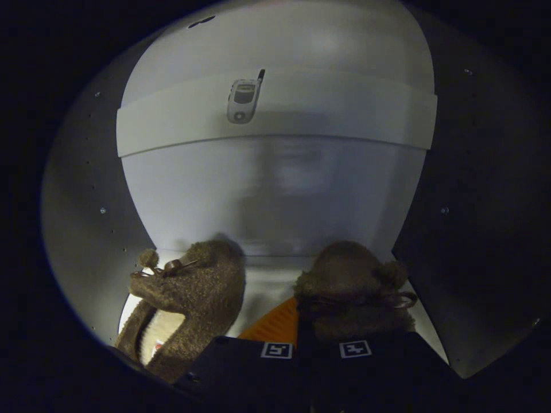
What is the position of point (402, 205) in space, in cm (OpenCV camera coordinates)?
(13.0, -0.3, 16.3)

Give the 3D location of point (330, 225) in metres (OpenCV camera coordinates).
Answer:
(0.055, 0.022, 0.185)

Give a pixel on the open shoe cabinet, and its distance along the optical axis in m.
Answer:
(277, 189), 0.169 m

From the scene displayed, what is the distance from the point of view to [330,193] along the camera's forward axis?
16.6 centimetres

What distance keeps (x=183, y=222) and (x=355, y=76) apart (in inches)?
9.31

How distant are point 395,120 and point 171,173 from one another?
216 millimetres

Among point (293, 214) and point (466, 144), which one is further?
point (293, 214)

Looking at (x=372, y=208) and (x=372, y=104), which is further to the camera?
(x=372, y=208)

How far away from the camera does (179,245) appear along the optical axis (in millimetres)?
225

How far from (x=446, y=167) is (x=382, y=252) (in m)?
0.14

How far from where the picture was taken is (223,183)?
17.1cm

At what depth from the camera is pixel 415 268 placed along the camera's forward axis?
146 mm

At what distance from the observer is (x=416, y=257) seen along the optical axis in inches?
5.72

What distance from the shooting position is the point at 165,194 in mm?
182

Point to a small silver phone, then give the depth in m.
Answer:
(244, 101), 0.129 m

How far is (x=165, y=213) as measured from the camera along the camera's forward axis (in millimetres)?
196

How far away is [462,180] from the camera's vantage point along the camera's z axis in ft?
0.29

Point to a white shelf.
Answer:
(346, 115)

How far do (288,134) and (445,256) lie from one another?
18.0 cm

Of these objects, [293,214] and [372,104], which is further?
[293,214]
